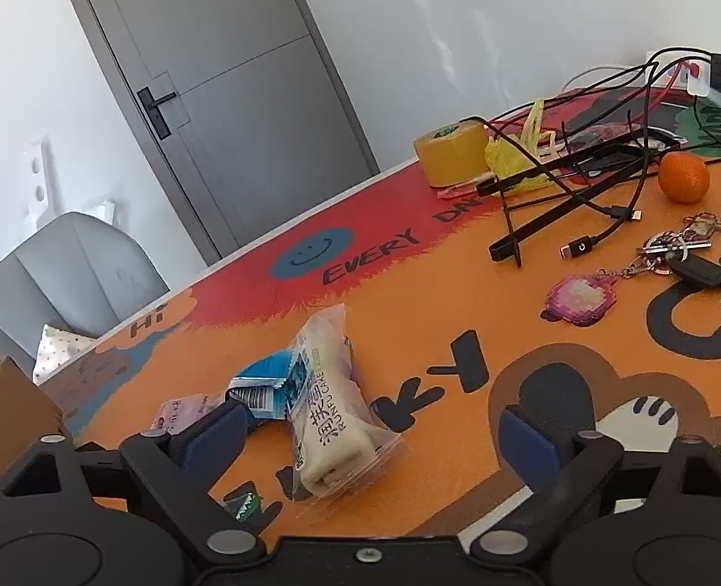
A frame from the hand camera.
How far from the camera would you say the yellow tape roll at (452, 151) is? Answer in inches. Looks like 17.6 inches.
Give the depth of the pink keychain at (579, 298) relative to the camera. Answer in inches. Depth: 9.8 inches.
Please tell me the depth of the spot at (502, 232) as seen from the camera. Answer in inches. Somewhere near 13.8 inches.
